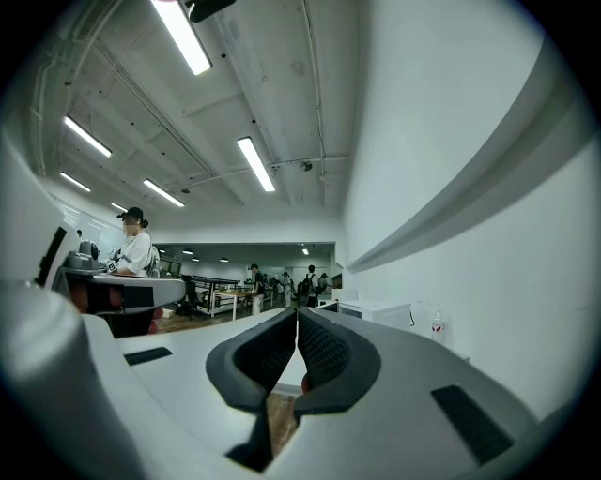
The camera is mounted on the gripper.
the point at (377,321) z distance from camera (centimeters): 57
the point at (367,281)-the point at (345,119) closer to camera: point at (345,119)
sensor-to-point at (181,251) distance (centimeters): 531
the point at (231,206) distance from viewpoint (centimeters): 406
